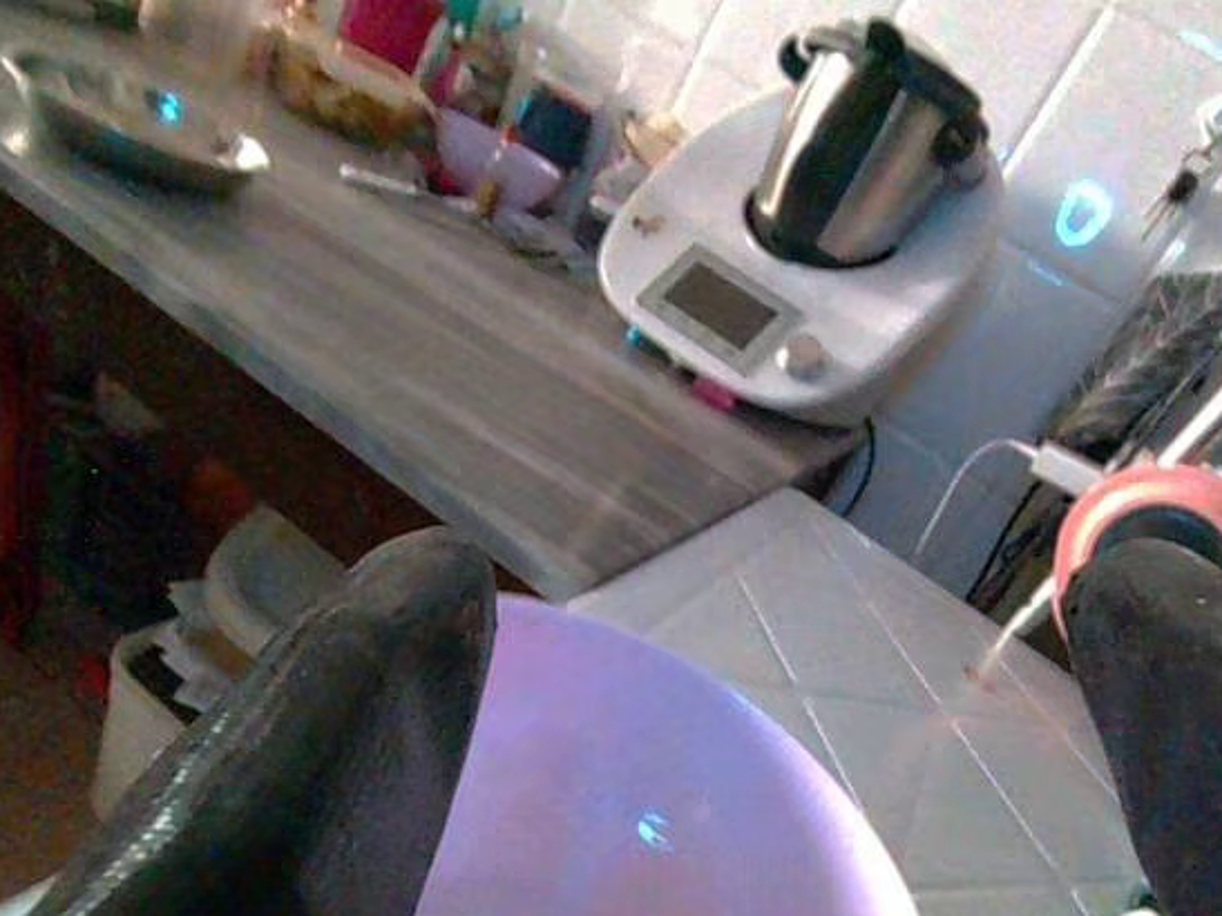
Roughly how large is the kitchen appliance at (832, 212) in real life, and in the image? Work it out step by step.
Actual size ~ 30.8 cm
Endpoints: (691, 369), (955, 78)
Size in pixels = sqrt((955 - 691)**2 + (369 - 78)**2) = 393 px
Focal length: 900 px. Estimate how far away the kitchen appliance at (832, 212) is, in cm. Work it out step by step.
Distance from the camera = focal length * actual size / size in pixels = 900 * 30.8 / 393 = 70.5 cm
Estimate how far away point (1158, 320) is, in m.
0.78
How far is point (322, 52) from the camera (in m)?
0.84
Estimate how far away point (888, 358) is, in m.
0.74
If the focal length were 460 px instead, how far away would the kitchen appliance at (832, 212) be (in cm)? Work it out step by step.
Distance from the camera = focal length * actual size / size in pixels = 460 * 30.8 / 393 = 36.1 cm
